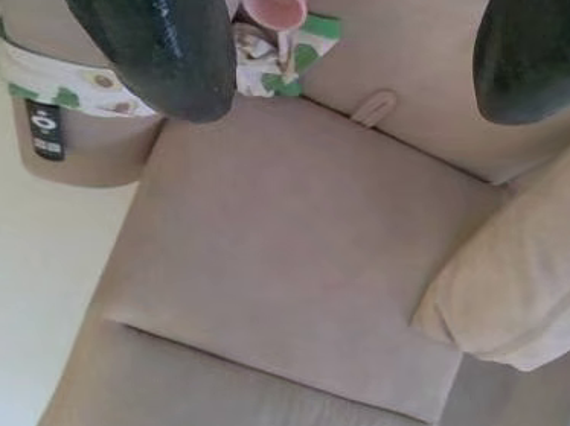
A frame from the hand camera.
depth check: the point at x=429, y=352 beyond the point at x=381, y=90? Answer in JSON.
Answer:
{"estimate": true}
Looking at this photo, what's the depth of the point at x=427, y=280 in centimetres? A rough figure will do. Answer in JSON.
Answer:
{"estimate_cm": 98}
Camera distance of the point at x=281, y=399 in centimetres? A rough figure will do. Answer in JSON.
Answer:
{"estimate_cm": 94}
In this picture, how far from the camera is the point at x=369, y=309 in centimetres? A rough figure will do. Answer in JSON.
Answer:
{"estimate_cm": 97}
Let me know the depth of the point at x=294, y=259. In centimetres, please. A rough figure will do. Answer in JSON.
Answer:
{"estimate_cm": 94}
